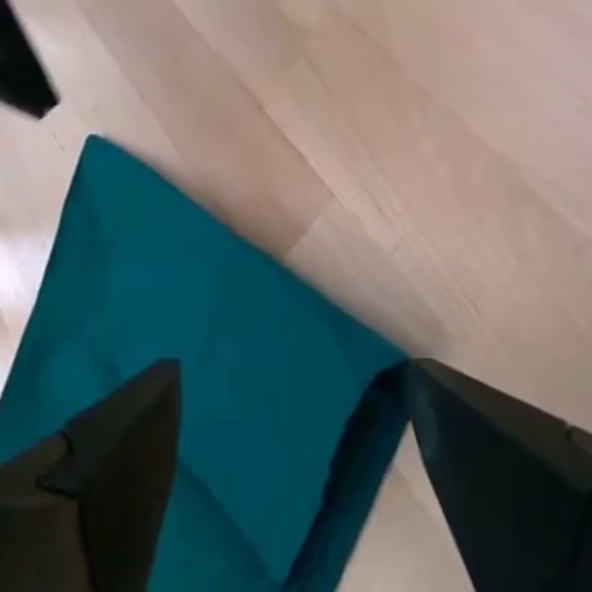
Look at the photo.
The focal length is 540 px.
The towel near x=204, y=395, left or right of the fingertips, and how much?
Roughly 3.1cm left.
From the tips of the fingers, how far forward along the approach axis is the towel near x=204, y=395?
Close to 11.5cm.
